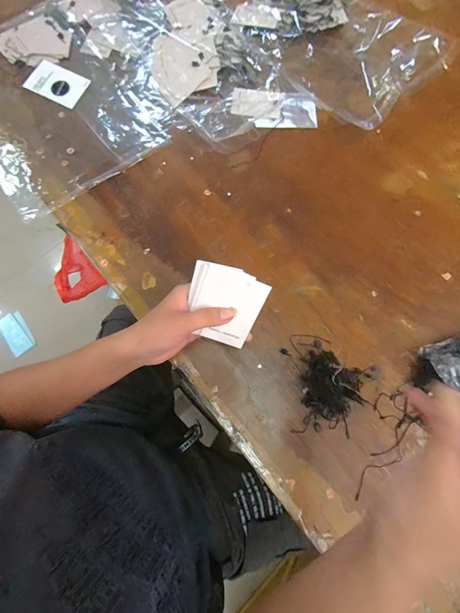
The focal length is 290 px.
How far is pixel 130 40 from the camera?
0.498 meters

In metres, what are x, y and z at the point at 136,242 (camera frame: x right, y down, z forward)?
(-0.134, -0.093, 0.418)

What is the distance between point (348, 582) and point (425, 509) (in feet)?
0.294

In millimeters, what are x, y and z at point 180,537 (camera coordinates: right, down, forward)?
(-54, 250, 318)

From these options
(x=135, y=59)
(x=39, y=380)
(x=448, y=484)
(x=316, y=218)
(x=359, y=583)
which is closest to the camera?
(x=448, y=484)

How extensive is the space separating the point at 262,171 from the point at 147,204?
0.608 feet

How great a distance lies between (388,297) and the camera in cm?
41.6

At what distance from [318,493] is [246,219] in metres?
0.374

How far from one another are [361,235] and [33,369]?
0.471 m

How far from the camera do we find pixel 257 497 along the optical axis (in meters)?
0.512

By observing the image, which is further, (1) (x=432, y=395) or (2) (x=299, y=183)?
(2) (x=299, y=183)

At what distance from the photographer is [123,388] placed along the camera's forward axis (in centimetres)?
52.5

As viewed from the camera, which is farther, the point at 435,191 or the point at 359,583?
the point at 435,191

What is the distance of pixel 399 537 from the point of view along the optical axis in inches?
7.24

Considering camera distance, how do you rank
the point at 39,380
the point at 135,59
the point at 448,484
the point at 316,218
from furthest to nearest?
the point at 135,59 → the point at 316,218 → the point at 39,380 → the point at 448,484

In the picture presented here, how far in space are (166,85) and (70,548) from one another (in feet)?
1.965

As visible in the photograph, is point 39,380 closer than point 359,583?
No

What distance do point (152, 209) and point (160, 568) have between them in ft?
1.384

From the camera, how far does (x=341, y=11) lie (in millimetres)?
510

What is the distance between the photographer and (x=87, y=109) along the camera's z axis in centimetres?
47.1

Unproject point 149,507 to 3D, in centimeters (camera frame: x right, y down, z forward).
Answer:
(-8.8, 21.8, 31.7)

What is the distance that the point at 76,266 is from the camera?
0.710 meters

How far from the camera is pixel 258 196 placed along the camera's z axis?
1.458 feet
